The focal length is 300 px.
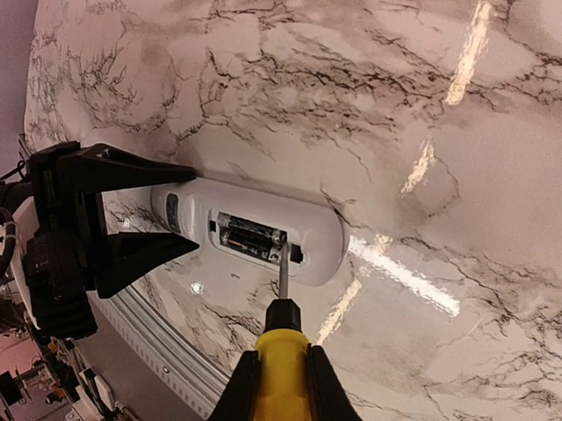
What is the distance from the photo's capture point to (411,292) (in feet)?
0.467

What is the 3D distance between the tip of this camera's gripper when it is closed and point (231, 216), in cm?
9.3

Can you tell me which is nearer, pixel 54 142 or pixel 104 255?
pixel 104 255

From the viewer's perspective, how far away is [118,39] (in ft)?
0.732

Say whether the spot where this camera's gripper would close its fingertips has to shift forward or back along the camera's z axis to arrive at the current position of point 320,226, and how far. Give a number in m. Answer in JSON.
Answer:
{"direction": "forward", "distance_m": 0.057}

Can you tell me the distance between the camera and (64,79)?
1.005ft

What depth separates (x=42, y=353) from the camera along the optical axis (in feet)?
7.384

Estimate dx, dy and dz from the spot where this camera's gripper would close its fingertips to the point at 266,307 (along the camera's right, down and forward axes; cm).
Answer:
(-0.7, 1.7, 10.6)

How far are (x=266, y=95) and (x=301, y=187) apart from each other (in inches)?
2.16

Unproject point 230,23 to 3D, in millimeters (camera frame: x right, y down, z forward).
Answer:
(-26, -113, 160)

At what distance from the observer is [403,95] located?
12.2 centimetres

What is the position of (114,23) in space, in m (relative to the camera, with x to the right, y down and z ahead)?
(-0.151, -0.176, 0.223)

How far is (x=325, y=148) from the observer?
0.492 ft

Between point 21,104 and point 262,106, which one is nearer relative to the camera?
point 262,106

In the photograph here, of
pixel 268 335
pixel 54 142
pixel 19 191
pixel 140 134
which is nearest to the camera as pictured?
pixel 268 335

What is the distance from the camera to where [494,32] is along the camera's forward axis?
0.298 feet

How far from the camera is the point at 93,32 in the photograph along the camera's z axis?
0.247 meters

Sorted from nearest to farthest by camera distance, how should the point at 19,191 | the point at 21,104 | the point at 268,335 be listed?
the point at 268,335 → the point at 19,191 → the point at 21,104

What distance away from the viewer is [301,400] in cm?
6.9

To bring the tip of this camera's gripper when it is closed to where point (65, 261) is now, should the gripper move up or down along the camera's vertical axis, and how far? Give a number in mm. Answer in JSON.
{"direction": "up", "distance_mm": 31}

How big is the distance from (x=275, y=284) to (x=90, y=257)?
0.121 meters

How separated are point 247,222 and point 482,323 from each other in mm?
139

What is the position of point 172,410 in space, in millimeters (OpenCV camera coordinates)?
(-150, 299, 361)

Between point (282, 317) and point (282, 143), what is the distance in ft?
0.314

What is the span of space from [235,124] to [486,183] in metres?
0.139

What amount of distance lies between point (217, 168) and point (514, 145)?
0.550 ft

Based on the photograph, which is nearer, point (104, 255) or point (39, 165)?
point (39, 165)
